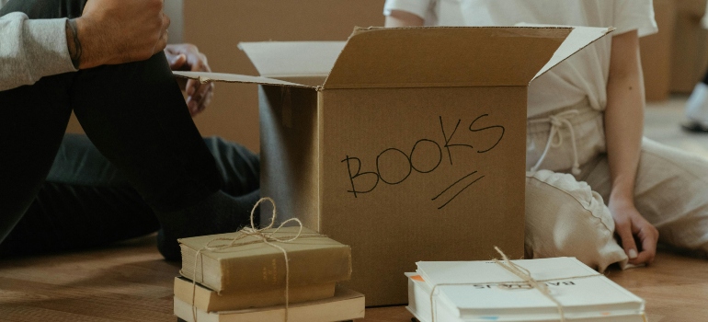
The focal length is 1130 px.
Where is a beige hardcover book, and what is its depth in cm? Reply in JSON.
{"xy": [265, 260], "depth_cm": 137.3}
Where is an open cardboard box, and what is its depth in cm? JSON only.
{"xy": [404, 141], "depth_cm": 154.0}
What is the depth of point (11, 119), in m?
1.546
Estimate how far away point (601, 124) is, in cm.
195.1
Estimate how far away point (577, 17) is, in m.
1.858
